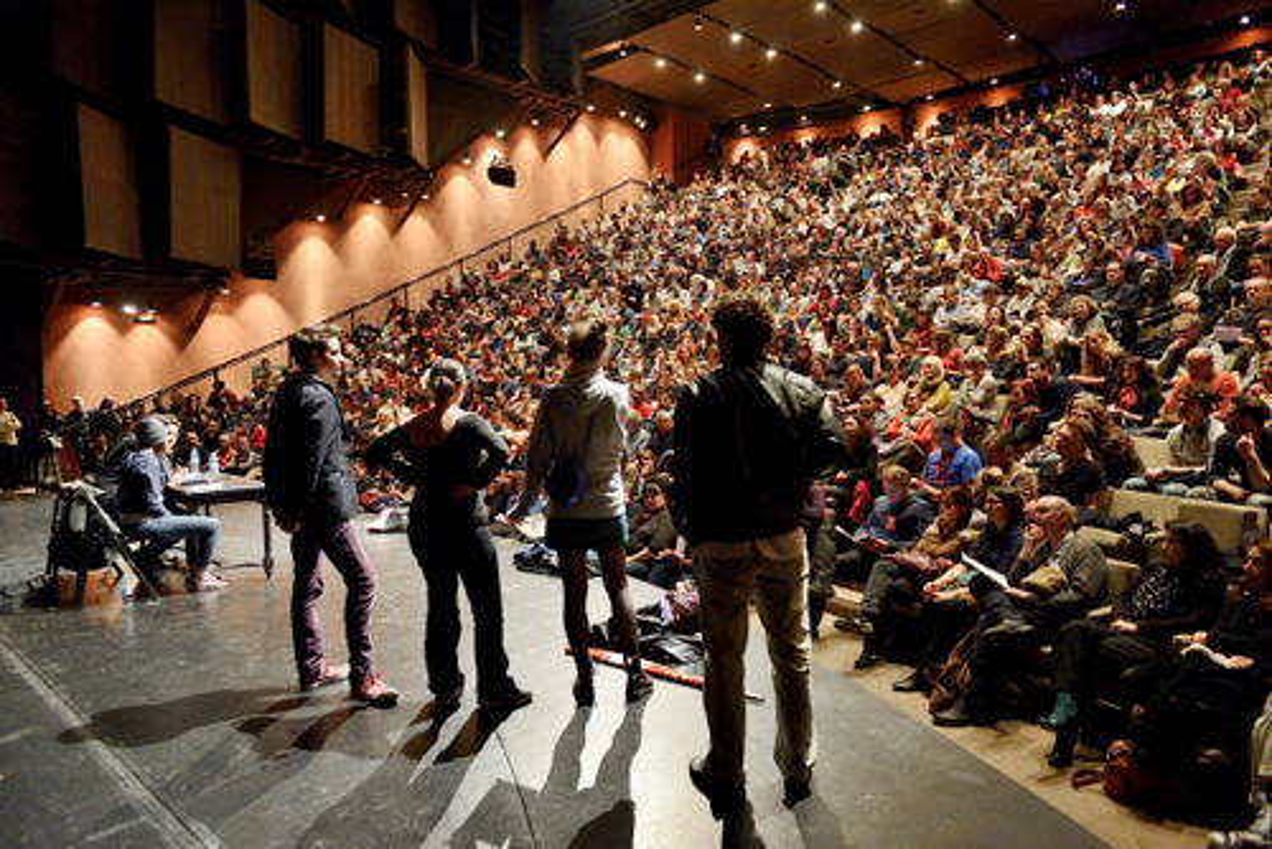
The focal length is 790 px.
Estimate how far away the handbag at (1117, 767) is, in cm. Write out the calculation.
Edges: (1073, 788), (1132, 743)
True size ≈ 27.8 cm
Size in the image = √((1132 - 1073)² + (788 - 743)²) = 74 px
Distance = focal length · true size / size in the image = 790 · 27.8 / 74 = 296.8 cm
